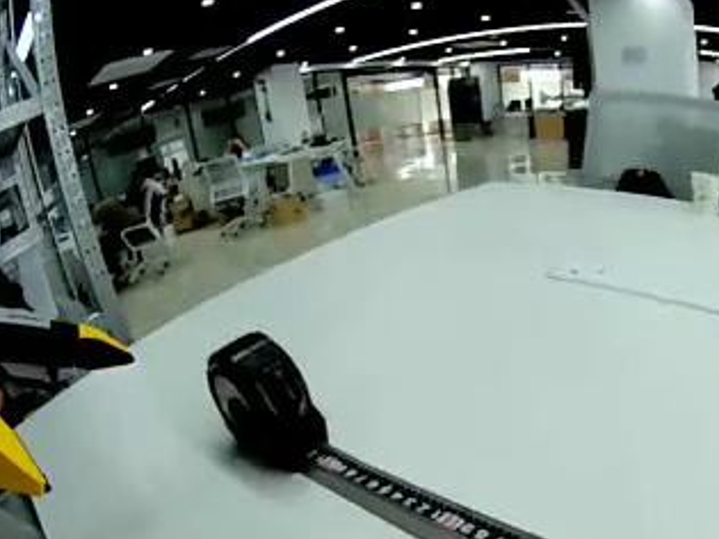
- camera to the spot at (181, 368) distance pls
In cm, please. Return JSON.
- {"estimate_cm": 53.6}
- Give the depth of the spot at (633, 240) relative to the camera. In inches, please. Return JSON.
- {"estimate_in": 24.8}
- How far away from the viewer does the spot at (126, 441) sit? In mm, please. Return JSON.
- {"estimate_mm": 413}
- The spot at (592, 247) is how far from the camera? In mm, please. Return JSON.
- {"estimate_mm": 622}
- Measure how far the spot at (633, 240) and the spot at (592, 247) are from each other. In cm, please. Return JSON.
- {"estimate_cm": 7.6}
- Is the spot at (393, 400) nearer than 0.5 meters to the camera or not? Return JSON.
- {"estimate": true}
